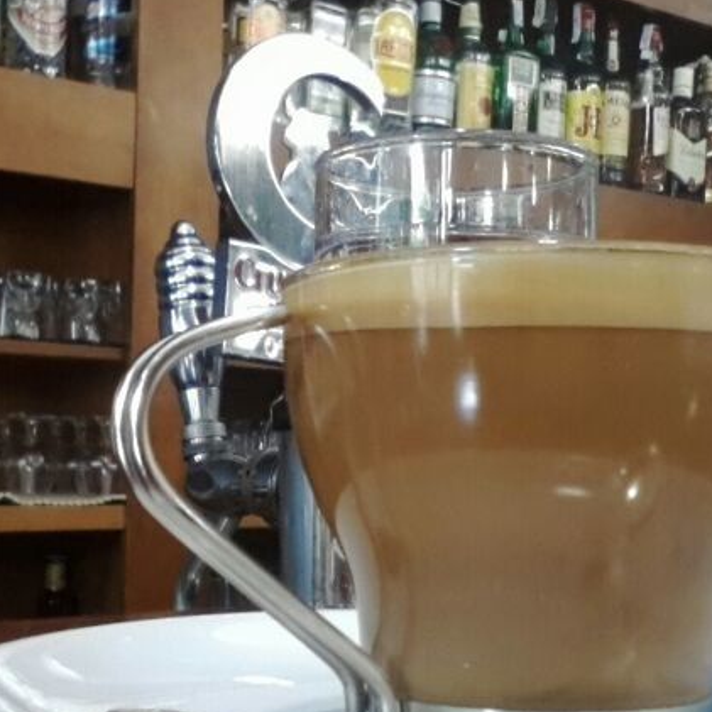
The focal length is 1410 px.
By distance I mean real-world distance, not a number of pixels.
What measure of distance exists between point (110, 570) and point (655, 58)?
1202 mm

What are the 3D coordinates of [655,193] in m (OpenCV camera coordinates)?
(0.47, -0.26, 2.25)

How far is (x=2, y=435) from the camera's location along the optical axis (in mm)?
1740

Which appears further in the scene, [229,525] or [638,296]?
[229,525]

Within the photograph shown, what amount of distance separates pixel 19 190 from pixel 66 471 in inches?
14.4

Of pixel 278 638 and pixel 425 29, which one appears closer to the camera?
pixel 278 638

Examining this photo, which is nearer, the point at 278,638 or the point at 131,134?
the point at 278,638

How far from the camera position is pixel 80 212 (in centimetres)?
182

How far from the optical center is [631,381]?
0.32m

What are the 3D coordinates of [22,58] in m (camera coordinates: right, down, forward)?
(-0.39, -0.35, 1.68)

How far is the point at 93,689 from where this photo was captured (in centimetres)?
37

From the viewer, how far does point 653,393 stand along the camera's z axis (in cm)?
32

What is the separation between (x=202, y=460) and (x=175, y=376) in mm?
122

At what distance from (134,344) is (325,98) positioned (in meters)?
0.80

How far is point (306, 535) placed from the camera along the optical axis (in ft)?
2.48

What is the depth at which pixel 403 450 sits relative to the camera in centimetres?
33

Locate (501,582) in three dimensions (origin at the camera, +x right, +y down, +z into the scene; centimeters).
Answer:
(3, 5, 32)

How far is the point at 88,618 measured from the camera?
0.72 metres

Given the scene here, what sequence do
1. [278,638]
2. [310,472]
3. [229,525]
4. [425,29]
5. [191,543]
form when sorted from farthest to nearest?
[425,29] → [229,525] → [278,638] → [310,472] → [191,543]

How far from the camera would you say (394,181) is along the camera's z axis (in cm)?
60

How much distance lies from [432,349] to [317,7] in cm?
160

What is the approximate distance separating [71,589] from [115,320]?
1.17ft

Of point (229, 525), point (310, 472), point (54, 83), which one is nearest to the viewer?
point (310, 472)
